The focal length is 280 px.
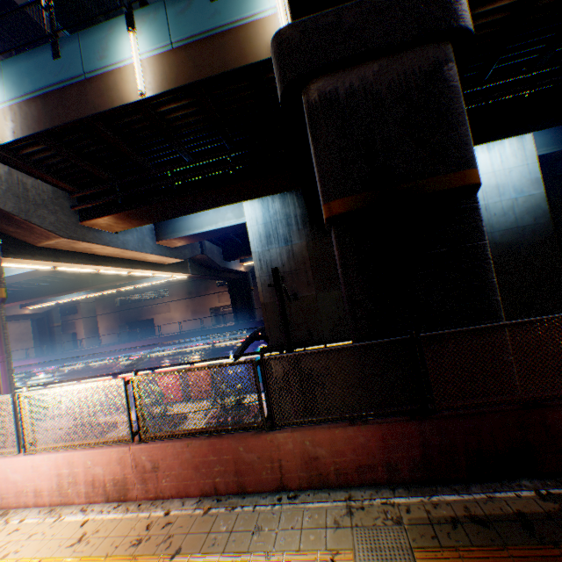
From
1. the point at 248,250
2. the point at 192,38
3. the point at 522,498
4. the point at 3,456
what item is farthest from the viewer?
the point at 248,250

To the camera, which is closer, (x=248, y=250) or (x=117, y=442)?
(x=117, y=442)

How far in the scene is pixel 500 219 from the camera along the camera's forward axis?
14242mm

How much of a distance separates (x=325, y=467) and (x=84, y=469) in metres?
4.51

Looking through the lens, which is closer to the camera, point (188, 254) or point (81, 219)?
point (81, 219)

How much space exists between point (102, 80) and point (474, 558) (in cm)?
1252

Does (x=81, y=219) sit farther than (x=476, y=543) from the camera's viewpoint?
Yes

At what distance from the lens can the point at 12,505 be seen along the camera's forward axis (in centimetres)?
555

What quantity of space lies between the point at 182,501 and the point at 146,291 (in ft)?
178

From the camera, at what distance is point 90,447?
213 inches

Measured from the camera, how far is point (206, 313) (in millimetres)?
51375

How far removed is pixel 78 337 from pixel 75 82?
200 ft

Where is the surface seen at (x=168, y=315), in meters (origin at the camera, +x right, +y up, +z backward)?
(-21.14, -6.50, -52.66)

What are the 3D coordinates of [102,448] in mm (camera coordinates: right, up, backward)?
(-3351, -3137, -5270)

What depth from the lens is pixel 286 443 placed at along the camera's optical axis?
4.66 metres

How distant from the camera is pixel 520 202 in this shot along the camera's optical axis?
1410 cm

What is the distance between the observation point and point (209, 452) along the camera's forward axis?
4.89 metres

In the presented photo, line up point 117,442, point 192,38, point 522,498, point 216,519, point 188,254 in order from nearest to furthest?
point 522,498
point 216,519
point 117,442
point 192,38
point 188,254

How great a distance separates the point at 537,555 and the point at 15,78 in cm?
1526

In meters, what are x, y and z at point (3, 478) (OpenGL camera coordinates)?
(-5.52, -3.92, -5.59)

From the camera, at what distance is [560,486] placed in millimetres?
3834

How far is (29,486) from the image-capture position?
5492 millimetres

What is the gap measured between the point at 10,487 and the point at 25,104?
10.2 m
